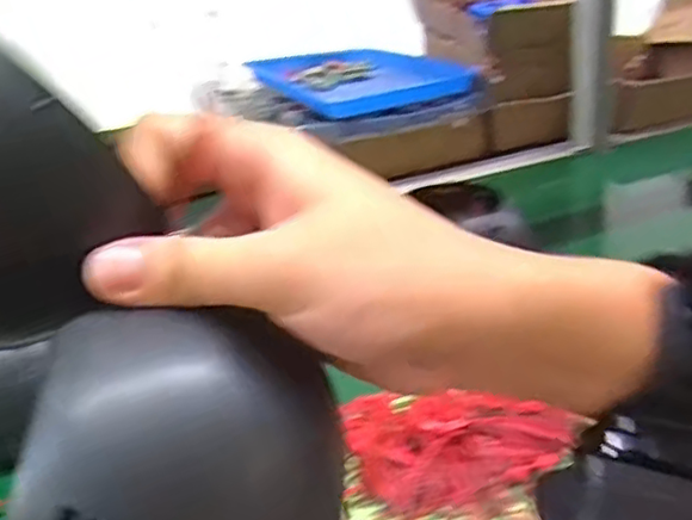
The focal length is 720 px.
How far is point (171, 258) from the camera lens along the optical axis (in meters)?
0.190

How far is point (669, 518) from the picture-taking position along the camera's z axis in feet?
0.680

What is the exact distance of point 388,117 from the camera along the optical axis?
3.386ft

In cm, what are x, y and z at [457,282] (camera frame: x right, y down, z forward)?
(2.9, 0.6, 18.5)

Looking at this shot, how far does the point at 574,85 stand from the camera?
1014 mm

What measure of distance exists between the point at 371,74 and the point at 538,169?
0.293m

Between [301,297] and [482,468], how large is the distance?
0.710ft

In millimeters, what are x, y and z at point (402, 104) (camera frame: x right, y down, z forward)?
(81, -222, 1028)

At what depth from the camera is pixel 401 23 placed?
1.323 meters

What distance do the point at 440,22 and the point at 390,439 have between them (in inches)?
31.71

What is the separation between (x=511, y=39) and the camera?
0.984 meters

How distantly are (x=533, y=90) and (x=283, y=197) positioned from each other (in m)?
0.894

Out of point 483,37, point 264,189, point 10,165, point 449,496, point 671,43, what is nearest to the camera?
point 10,165

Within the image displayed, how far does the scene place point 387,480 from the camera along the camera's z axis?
363 millimetres

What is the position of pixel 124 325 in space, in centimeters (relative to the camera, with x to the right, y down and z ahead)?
(-5.8, 1.7, 18.9)

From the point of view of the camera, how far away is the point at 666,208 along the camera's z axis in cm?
127.9

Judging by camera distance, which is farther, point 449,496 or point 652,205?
point 652,205

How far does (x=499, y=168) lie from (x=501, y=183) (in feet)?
0.077

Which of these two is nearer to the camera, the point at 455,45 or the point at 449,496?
the point at 449,496

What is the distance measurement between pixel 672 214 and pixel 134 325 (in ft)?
4.146

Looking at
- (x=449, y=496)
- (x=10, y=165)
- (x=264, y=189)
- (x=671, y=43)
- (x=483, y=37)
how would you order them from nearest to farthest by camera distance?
(x=10, y=165) → (x=264, y=189) → (x=449, y=496) → (x=483, y=37) → (x=671, y=43)

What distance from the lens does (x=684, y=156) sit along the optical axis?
1.487 meters
